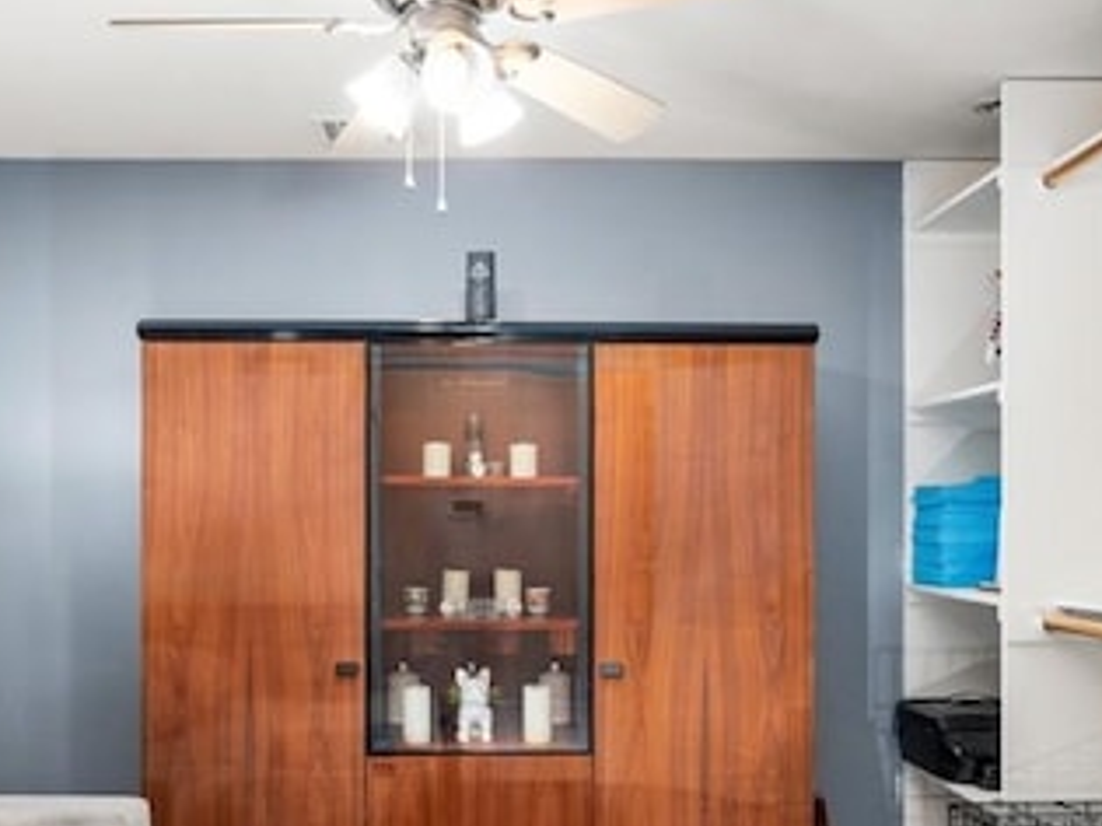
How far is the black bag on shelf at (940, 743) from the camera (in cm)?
312.9
